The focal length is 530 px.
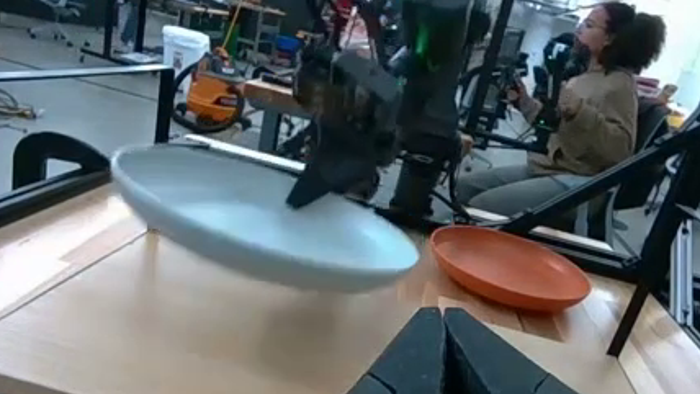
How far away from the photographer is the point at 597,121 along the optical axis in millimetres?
1823

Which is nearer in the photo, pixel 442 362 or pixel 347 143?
pixel 442 362

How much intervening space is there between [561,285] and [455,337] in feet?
1.935

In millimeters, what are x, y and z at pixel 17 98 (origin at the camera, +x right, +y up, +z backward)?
(-2253, 657, -3874)

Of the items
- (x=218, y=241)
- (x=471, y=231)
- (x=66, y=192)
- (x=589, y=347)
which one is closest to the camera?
(x=218, y=241)

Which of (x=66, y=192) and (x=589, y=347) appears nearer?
(x=589, y=347)

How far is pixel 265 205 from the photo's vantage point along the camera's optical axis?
1.434 ft

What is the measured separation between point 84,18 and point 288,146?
3841 mm

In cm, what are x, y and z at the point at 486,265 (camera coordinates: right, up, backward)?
(17.3, -8.7, -65.1)

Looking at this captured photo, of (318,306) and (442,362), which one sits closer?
(442,362)

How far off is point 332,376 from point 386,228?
0.145 meters

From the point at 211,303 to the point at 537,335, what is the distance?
32.6 cm

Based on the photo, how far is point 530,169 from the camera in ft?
6.719

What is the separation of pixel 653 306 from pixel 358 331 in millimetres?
495

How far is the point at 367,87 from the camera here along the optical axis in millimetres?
389

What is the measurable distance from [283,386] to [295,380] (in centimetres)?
1.7

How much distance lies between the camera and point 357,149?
0.436 m

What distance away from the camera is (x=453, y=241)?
68.2 centimetres

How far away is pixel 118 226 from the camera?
0.559 m

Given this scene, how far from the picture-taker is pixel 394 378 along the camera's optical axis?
0.070m

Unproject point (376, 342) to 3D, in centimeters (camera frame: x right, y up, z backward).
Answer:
(2.1, -10.9, -38.8)

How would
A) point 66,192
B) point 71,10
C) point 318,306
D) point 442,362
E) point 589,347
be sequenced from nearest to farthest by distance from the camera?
point 442,362, point 318,306, point 589,347, point 66,192, point 71,10

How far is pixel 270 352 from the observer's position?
0.335 m
